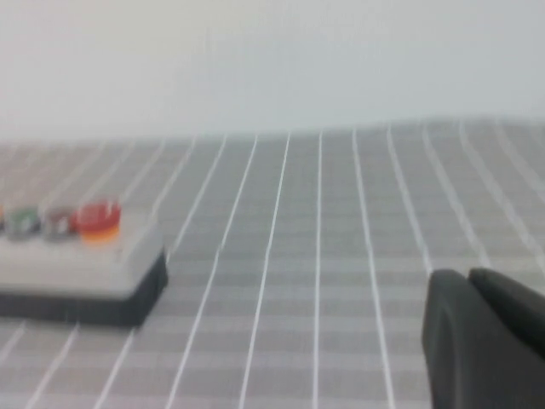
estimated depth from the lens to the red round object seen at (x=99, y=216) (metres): 0.397
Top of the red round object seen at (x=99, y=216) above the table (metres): 0.090
